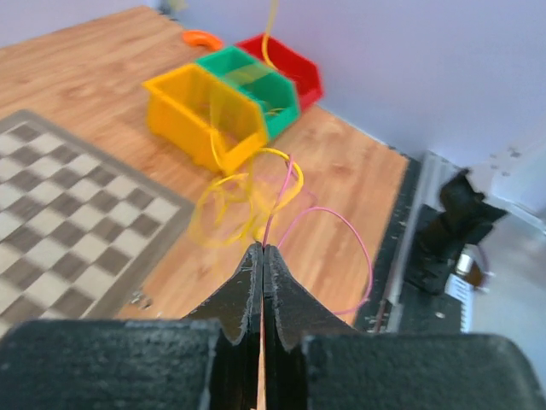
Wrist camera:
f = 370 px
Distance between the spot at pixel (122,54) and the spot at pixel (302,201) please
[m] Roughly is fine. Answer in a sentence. I get 0.45 m.
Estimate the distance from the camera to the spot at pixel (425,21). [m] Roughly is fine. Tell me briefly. Around 0.72 m.
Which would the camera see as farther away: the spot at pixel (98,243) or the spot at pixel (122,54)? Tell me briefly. Probably the spot at pixel (122,54).
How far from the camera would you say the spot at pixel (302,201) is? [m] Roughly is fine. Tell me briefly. About 0.61 m from the camera.
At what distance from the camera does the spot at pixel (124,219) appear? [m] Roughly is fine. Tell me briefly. Around 0.45 m.
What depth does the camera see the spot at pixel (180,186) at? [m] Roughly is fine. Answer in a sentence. I'd say 0.54 m.
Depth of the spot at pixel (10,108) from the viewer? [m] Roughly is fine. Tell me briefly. Depth: 0.53 m.
